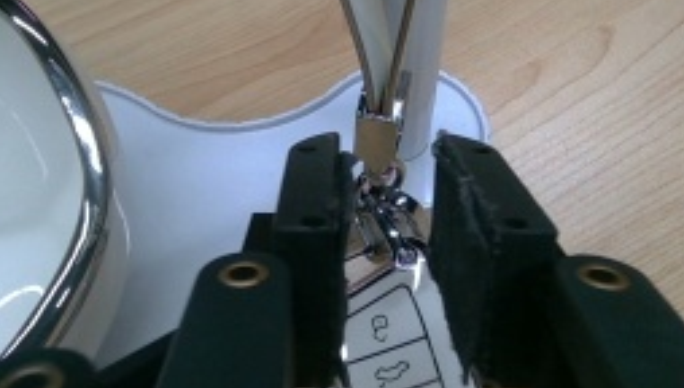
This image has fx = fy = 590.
The scene depth at the spot at (475, 346) is 8.3 centimetres.
From the lens, the spot at (437, 340) is about 14.4 centimetres away.
The estimated distance from the spot at (612, 160) to the spot at (475, 346) is 13.6 centimetres.
Weighing the spot at (273, 44) against the spot at (612, 160) for camera distance, the nearer is the spot at (612, 160).
The spot at (666, 152) has a depth from the camera of 19.4 centimetres.
From the viewpoint of this photo, the spot at (117, 90) is 20.6 centimetres away.
In camera coordinates, the spot at (224, 359) has a depth of 5.9 centimetres.
As the crow flies, the spot at (273, 44) to the spot at (224, 359) is 18.7 centimetres.
